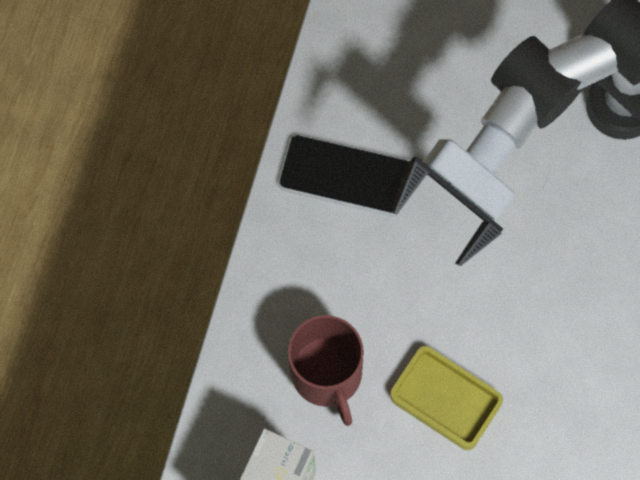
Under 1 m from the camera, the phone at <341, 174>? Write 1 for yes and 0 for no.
0
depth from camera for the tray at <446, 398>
1.78 m from the camera.
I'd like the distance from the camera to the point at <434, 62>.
I'd estimate 1.91 m.
